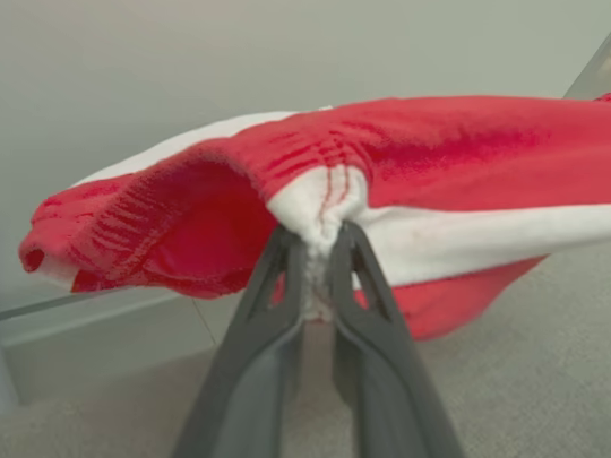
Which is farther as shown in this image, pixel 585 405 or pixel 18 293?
pixel 18 293

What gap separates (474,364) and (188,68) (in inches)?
13.31

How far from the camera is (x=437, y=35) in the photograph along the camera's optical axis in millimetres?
658

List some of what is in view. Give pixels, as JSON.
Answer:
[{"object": "garment", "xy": [538, 147]}]

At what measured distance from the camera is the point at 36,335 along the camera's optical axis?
0.57 meters

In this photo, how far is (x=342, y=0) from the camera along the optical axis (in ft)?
1.74

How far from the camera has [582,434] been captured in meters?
0.33

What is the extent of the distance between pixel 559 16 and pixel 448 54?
0.720ft

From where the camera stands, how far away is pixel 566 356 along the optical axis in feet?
1.26

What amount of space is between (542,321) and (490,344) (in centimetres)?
6.4

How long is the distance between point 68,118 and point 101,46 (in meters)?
0.07

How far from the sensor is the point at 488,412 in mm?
320

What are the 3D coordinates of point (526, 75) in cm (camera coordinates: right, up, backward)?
(34.9, 24.3, -86.2)

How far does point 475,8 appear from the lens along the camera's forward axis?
2.173ft

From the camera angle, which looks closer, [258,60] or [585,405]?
[585,405]

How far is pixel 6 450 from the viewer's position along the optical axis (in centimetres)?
23.2

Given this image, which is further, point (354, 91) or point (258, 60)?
point (354, 91)

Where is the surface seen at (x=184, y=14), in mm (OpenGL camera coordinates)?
(-98, 177, -444)
